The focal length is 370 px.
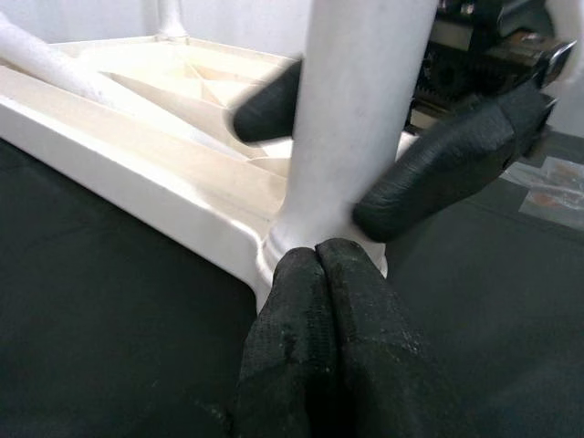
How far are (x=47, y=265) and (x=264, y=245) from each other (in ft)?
0.357

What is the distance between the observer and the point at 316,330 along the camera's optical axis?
61 mm

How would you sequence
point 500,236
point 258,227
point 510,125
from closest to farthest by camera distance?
1. point 510,125
2. point 258,227
3. point 500,236

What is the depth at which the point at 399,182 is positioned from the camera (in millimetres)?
95

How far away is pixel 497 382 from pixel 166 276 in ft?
0.500

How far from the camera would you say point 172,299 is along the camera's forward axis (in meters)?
0.165

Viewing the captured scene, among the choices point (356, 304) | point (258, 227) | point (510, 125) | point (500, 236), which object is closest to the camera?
point (356, 304)

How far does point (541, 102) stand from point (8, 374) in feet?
0.637

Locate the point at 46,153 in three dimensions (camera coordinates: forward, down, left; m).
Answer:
(0.231, -0.040, 0.158)

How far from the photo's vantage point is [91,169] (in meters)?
0.208

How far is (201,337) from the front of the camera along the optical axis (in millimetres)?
152

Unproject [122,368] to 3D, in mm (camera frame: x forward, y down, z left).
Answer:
(138, 57, 66)

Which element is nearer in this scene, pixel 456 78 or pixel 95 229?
pixel 456 78

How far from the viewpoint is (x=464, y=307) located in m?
0.184

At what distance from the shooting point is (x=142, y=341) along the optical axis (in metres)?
0.148

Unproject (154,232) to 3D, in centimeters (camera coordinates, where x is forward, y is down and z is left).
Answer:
(20.1, 0.8, 7.7)

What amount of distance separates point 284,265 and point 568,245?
24.4cm

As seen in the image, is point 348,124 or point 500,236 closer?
point 348,124

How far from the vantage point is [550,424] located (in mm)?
137

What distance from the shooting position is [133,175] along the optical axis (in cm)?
18.4

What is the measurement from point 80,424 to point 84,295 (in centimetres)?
5.8

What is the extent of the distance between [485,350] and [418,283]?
1.76 inches

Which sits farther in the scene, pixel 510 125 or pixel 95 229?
pixel 95 229
